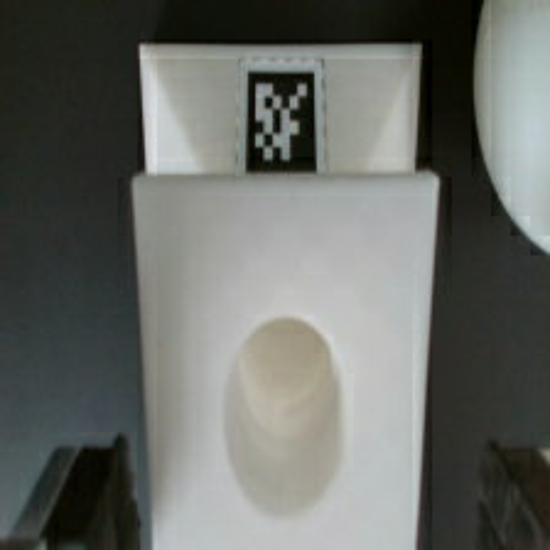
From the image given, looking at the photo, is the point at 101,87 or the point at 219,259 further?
the point at 101,87

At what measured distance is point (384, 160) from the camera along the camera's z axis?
12.8 centimetres

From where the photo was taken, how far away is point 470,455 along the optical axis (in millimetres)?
151

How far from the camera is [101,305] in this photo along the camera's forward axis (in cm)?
14.1

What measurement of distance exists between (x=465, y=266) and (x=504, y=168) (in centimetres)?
4.3

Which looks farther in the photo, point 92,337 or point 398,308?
point 92,337

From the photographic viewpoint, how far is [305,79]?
0.120m

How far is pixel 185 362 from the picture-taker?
3.08 inches

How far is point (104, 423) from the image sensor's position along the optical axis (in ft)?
0.485

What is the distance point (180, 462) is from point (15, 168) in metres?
0.097

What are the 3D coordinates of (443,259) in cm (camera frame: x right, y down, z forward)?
(5.9, -0.2, 14.0)

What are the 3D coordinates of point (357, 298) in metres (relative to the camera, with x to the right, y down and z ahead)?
(0.015, 0.003, 0.076)

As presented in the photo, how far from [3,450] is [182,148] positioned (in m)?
0.099

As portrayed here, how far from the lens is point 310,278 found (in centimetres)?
7.6

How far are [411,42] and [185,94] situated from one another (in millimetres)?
74

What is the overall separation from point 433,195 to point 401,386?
2.2 centimetres

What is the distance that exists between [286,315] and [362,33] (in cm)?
7.5

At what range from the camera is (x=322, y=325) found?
78 millimetres

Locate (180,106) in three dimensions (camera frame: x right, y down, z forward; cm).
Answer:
(-3.2, -3.0, 12.5)

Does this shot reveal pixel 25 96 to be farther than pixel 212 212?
Yes

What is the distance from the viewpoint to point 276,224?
0.244 feet
